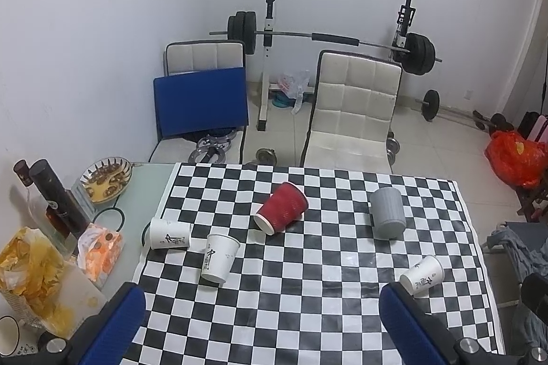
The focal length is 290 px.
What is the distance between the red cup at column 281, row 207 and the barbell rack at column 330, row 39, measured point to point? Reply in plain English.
The actual distance between the red cup at column 281, row 207 and the barbell rack is close to 65.8 inches.
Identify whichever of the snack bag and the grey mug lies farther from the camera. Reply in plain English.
Comparing the snack bag with the grey mug, the object at greater depth is the grey mug.
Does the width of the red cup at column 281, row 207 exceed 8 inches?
no
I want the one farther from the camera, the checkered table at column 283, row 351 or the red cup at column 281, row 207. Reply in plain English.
Measured from the camera, the farther of the checkered table and the red cup at column 281, row 207 is the red cup.
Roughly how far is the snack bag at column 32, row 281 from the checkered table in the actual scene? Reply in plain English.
In the real scene, the snack bag and the checkered table are separated by 18.9 inches, point to point.
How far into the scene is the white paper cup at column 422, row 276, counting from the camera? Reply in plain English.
The camera sees the white paper cup at column 422, row 276 at a depth of 21.9 inches.
